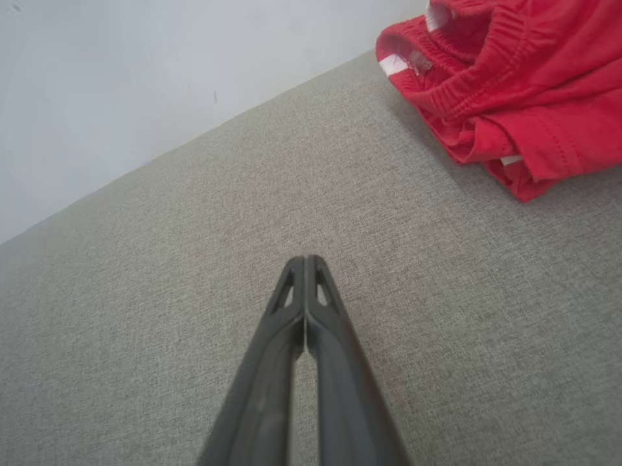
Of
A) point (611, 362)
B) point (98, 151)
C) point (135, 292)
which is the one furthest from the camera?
point (98, 151)

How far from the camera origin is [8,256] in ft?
1.01

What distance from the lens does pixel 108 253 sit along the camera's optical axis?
0.24m

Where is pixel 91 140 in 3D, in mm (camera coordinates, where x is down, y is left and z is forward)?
(-166, 395, 569)

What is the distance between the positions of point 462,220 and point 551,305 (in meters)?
0.05

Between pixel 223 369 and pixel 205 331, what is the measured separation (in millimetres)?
25

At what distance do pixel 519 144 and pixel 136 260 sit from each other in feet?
0.78

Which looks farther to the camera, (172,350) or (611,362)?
(172,350)

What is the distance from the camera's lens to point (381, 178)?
0.19m

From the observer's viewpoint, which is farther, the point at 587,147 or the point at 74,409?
the point at 74,409

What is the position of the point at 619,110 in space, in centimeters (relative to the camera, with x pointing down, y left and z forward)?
(-4.7, -11.8, 11.4)

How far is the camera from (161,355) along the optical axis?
170 millimetres

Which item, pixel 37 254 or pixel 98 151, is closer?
pixel 37 254

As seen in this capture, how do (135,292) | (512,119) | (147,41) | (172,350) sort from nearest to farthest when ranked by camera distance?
(512,119)
(172,350)
(135,292)
(147,41)

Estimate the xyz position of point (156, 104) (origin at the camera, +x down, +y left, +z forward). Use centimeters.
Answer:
(-21.8, 26.2, 53.8)

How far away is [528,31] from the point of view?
0.12 metres

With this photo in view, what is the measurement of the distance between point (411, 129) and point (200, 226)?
0.517 ft

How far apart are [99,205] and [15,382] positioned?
0.16 meters

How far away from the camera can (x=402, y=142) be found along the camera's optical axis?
0.20 meters

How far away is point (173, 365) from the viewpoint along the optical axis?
6.44 inches

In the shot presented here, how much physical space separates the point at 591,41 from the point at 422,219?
0.10 m

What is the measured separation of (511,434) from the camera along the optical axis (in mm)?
100

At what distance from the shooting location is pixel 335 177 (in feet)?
0.67
